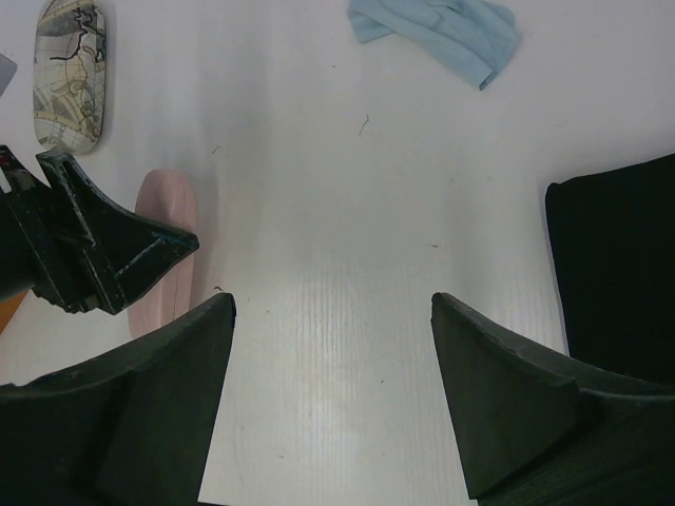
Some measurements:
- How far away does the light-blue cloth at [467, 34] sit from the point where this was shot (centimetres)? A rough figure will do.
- 30 centimetres
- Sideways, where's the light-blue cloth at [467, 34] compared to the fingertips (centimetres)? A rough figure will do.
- right: 10 centimetres
